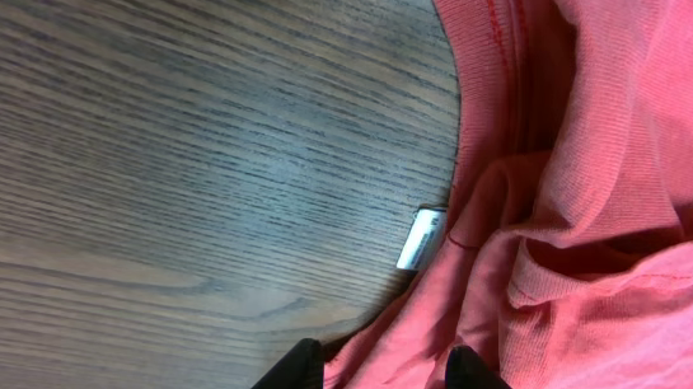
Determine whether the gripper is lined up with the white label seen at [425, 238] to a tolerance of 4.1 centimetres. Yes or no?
yes
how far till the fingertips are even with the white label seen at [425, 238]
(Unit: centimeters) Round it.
approximately 7 centimetres
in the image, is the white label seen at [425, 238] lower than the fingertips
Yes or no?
no
